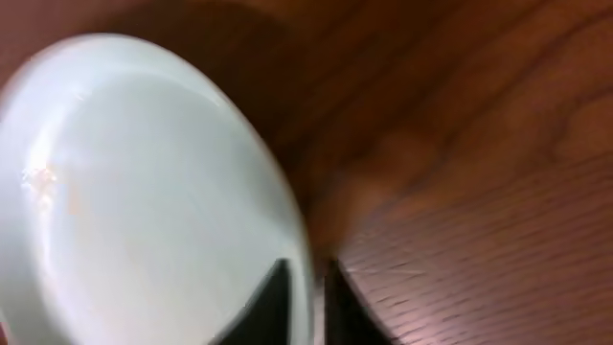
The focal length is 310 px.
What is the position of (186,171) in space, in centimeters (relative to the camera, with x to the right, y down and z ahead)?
(-4.6, 0.0, 12.2)

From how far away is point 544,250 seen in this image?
0.117 m

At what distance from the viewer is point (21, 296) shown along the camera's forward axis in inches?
5.70

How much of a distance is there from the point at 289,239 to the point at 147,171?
0.214 feet

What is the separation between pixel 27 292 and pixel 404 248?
0.572 ft

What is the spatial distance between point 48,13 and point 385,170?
172 millimetres

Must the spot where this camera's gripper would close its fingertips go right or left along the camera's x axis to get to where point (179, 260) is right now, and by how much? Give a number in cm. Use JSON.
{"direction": "left", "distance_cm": 5.1}

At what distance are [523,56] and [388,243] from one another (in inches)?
3.37

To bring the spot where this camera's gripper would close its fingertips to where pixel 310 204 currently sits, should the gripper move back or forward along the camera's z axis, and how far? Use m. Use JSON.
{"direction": "forward", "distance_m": 0.041}

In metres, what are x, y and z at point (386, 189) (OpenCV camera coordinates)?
(0.034, 0.007, 0.127)

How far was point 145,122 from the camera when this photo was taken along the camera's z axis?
0.124 metres

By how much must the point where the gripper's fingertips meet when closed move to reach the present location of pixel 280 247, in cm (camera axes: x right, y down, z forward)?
(-0.9, -0.6, 2.3)

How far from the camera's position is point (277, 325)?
6.8 centimetres

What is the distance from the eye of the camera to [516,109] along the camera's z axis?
0.112 metres

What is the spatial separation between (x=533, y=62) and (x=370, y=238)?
88mm

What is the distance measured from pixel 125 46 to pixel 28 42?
0.080m

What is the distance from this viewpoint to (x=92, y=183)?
0.135 m

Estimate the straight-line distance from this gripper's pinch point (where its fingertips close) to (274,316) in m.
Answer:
0.031

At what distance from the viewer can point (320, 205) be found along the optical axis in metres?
0.135

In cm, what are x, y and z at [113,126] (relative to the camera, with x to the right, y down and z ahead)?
(-7.9, -1.8, 12.8)

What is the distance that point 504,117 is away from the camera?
11.3cm

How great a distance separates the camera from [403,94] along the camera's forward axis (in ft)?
0.392
